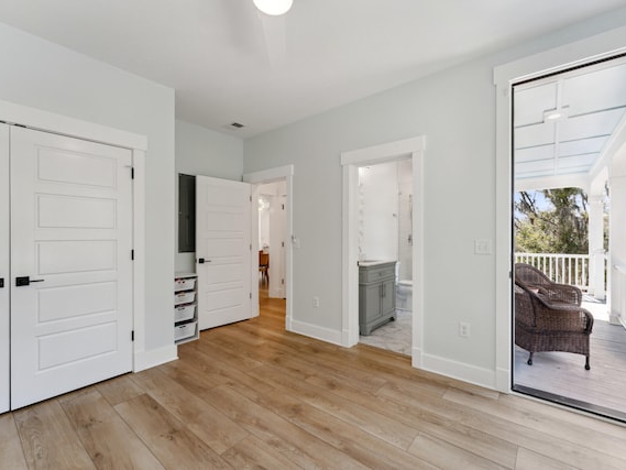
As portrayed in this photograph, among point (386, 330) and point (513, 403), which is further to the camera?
point (386, 330)

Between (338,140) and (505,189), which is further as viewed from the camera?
(338,140)

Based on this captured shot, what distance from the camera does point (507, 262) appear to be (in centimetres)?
229

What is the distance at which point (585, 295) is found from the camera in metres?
5.54

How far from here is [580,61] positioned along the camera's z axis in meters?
1.98

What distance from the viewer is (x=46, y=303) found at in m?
2.36

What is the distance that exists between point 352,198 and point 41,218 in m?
2.76

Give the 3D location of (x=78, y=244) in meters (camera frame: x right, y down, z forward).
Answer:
(-1.93, 0.08, 2.50)

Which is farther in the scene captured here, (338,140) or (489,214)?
(338,140)

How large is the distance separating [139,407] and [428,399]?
215 cm

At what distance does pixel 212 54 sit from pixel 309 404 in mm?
2894

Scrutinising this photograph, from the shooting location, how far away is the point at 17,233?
2226 mm

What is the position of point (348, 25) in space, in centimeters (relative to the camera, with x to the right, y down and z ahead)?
(26, -150, 210)

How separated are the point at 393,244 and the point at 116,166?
4506mm

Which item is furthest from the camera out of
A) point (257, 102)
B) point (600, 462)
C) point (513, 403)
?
point (257, 102)

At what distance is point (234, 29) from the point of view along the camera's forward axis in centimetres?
217

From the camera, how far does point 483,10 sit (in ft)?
6.29

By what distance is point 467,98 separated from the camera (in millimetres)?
2496

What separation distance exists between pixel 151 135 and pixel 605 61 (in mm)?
3713

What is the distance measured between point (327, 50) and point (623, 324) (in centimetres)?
497

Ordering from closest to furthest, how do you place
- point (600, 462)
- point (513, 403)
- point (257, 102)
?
1. point (600, 462)
2. point (513, 403)
3. point (257, 102)

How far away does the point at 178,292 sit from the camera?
11.7ft

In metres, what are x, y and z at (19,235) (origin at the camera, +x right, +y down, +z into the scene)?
(-2.14, 0.00, 2.23)
